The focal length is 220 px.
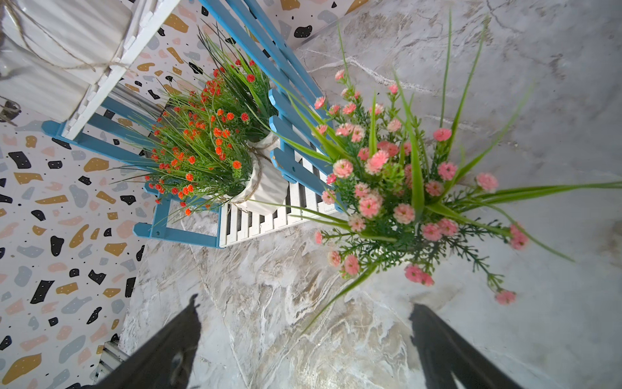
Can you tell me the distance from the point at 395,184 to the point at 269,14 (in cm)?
57.1

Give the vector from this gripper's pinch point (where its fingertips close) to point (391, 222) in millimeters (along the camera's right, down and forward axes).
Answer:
(52, -34, 39)

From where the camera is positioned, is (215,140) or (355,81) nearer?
(215,140)

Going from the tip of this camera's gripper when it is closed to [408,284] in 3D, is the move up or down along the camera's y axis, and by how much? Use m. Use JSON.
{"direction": "down", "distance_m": 0.053}

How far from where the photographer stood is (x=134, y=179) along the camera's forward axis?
76.7 centimetres

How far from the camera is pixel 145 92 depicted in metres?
0.77

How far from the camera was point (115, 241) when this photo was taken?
0.70 meters

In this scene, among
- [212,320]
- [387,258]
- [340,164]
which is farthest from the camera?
[212,320]

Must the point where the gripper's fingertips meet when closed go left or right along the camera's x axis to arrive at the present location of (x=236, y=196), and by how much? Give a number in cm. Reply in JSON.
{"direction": "left", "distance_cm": 11.0}

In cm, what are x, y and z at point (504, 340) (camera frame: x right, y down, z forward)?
(19.0, 13.1, 20.8)

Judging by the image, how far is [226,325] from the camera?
1.336 ft

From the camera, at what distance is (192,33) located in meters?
0.57

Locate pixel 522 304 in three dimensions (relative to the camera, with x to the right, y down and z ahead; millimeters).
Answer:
(206, 99, 208)

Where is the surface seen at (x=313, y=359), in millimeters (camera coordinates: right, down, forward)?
(10, 216, 302)

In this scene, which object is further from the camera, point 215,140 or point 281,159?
point 215,140

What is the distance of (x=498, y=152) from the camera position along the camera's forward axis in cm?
25.2

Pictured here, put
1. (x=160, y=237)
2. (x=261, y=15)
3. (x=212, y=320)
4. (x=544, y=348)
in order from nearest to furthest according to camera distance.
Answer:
(x=544, y=348) < (x=261, y=15) < (x=160, y=237) < (x=212, y=320)

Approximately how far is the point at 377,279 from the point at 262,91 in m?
0.28

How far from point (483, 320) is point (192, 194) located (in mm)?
370

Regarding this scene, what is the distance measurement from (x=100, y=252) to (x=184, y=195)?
0.61 metres

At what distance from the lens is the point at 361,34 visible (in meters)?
0.43

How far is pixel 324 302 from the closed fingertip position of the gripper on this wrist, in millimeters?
243

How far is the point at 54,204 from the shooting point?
0.61 meters

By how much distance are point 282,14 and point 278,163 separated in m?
0.48

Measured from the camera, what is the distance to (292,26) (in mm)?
538

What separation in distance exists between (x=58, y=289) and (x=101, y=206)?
0.748 feet

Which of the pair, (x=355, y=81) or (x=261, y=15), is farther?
(x=355, y=81)
